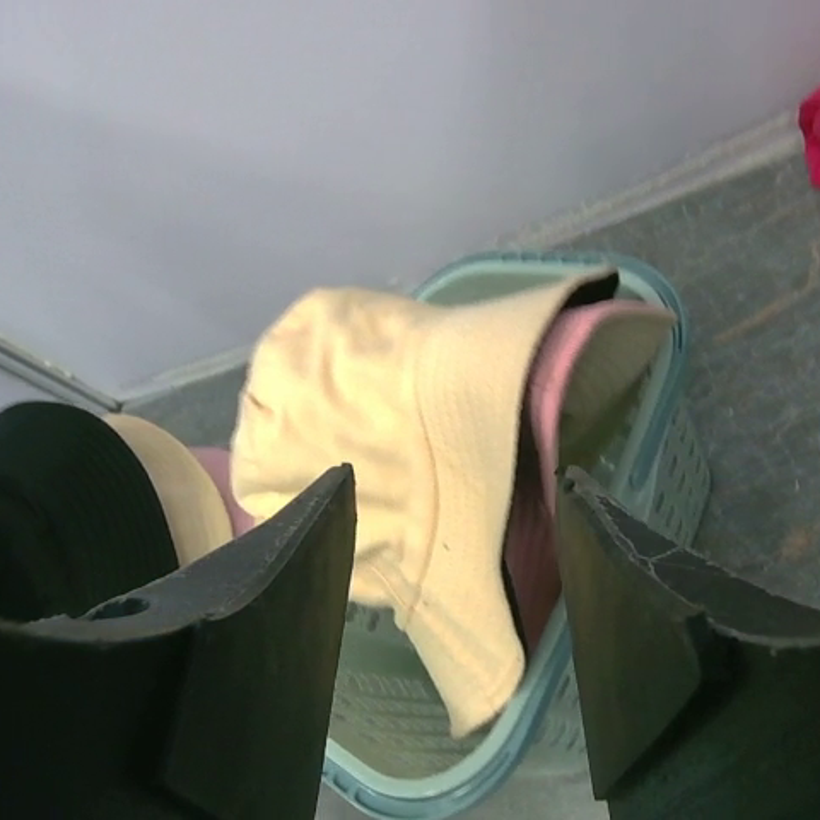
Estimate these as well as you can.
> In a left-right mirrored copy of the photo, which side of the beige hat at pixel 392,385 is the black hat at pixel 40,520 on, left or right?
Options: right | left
right
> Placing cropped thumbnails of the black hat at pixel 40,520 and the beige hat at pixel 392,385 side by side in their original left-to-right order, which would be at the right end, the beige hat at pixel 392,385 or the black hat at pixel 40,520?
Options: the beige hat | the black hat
the beige hat
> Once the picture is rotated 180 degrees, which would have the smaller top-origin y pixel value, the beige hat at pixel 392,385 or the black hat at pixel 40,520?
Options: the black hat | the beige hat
the black hat
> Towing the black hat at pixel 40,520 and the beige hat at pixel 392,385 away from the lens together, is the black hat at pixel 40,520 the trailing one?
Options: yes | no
no
